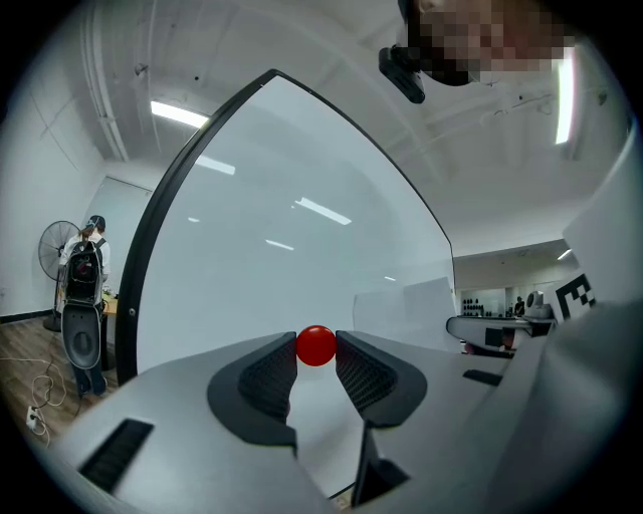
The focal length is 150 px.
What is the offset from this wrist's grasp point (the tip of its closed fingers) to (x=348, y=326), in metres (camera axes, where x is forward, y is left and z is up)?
(0.070, -0.027, -0.035)

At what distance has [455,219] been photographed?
90.62 inches

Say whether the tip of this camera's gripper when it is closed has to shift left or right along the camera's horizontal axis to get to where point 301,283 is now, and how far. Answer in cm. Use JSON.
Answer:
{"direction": "left", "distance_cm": 2.8}

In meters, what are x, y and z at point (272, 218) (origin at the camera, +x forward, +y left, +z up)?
(0.146, 0.048, 0.039)

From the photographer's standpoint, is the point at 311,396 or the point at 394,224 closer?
the point at 311,396

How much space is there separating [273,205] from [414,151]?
277.6 cm

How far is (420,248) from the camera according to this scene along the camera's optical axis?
38.3 centimetres

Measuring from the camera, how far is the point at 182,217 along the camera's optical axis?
0.320 feet

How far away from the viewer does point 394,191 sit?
335mm

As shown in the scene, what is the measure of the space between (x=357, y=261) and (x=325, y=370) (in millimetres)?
146

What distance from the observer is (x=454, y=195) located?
2040mm

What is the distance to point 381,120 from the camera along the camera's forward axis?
5.205ft

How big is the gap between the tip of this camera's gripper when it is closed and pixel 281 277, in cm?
6.5

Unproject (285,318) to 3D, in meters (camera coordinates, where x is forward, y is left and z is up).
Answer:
(0.138, 0.034, -0.060)

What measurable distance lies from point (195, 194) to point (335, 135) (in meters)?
0.255

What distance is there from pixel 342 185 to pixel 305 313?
189 mm

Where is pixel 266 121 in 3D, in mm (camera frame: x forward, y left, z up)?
(157, 72, 181)

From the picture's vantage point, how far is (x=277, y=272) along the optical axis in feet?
0.463

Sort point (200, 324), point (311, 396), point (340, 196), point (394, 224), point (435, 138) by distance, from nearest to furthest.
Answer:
point (200, 324) < point (311, 396) < point (340, 196) < point (394, 224) < point (435, 138)

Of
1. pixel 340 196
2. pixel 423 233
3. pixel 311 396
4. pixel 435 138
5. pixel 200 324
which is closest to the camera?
pixel 200 324

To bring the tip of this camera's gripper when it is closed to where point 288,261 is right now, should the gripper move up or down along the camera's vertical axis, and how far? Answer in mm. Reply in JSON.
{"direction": "up", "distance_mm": 49}

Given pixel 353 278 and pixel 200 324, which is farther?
pixel 353 278

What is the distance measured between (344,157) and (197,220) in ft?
0.800

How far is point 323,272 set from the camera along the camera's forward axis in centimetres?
17.2

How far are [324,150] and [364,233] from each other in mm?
147

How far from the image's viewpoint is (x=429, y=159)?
1844 millimetres

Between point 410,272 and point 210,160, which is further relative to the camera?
point 410,272
